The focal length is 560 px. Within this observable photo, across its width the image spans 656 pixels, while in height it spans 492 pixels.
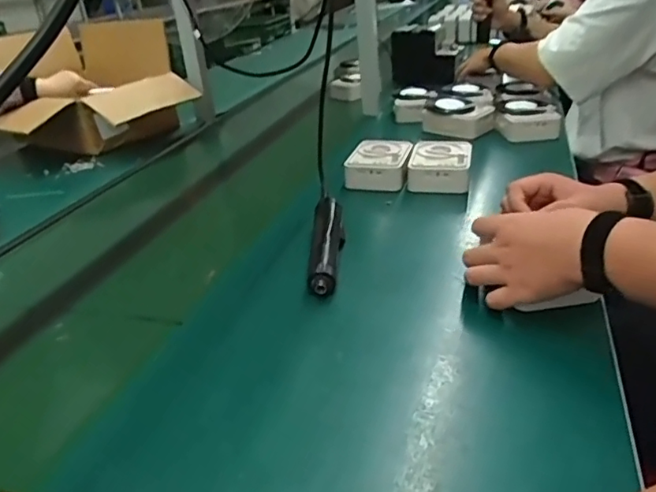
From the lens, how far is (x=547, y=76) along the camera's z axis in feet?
3.595

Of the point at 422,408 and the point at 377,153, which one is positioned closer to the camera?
the point at 422,408

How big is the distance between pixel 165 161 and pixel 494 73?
2.635 feet

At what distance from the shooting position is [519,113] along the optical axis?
1093 mm

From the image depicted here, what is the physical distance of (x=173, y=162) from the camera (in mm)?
1302

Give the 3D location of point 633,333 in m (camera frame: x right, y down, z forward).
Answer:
(0.323, 0.093, 0.593)

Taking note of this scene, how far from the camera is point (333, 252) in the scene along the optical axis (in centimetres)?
67.3

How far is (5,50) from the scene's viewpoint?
140.8 centimetres

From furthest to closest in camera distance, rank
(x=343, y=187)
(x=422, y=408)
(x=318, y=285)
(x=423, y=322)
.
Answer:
(x=343, y=187) > (x=318, y=285) > (x=423, y=322) > (x=422, y=408)

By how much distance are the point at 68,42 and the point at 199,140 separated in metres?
0.448

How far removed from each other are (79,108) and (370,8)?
660 mm

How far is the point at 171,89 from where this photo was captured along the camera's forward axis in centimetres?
127.4

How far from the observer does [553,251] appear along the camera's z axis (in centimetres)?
54.8

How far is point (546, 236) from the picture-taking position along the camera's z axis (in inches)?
21.55

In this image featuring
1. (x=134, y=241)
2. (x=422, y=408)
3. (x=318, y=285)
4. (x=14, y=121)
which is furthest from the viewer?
(x=14, y=121)

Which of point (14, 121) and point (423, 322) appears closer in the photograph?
point (423, 322)

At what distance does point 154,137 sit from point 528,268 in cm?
102.3

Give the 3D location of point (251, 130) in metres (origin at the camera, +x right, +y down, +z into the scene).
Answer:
(-0.259, -0.394, 1.905)

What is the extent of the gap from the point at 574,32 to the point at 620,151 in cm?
26.0

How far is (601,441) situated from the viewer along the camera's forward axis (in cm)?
48.0

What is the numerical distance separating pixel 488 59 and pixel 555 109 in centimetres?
24.5

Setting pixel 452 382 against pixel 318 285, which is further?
pixel 318 285

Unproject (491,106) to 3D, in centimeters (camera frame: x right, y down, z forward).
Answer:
(33.0, -28.2, 112.8)
